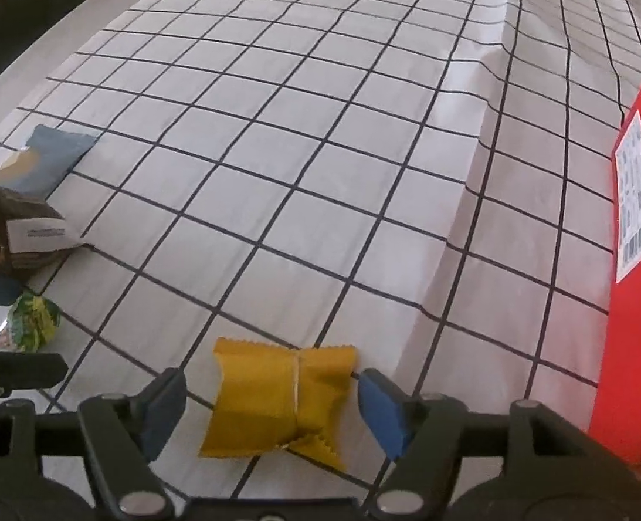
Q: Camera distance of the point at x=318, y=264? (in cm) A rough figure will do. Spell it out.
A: Twenty centimetres
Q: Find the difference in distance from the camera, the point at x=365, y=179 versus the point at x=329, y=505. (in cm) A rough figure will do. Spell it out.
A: Seventeen centimetres
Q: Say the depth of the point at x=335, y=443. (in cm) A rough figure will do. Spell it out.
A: Sixteen centimetres
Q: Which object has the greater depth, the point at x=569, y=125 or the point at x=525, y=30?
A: The point at x=525, y=30
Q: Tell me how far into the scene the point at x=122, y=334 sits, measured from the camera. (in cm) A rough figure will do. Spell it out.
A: Eighteen centimetres
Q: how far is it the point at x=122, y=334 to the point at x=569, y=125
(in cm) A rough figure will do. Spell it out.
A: Twenty-nine centimetres
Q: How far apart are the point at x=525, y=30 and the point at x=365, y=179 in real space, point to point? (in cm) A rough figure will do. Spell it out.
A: Twenty-two centimetres
